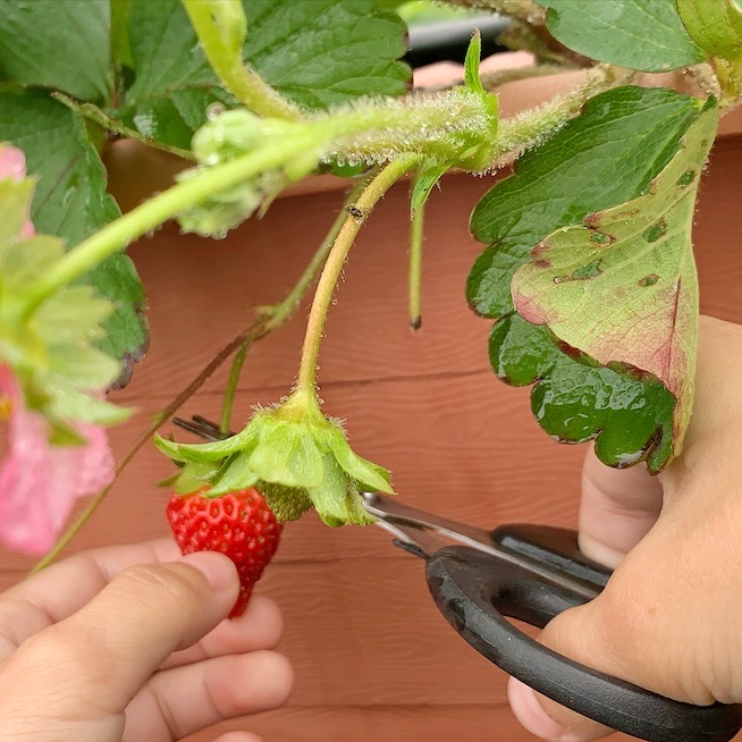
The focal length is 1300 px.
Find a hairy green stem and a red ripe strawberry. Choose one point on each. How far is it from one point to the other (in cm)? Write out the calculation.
Hairy green stem: at (208, 372), depth ≈ 29.4 cm
Red ripe strawberry: at (228, 532), depth ≈ 29.3 cm
Gap in the image plane ≈ 3.6 cm
Depth gap = 29.4 - 29.3 = 0.1 cm
Distance = sqrt(gap in the image plane^2 + depth gap^2) = sqrt(3.6^2 + 0.1^2) = 3.6 cm
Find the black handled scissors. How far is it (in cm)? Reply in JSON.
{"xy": [532, 598], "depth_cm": 28.0}
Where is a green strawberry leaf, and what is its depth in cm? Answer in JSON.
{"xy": [554, 204], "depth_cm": 25.6}
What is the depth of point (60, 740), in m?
0.27
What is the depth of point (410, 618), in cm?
35.6
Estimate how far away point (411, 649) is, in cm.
36.1
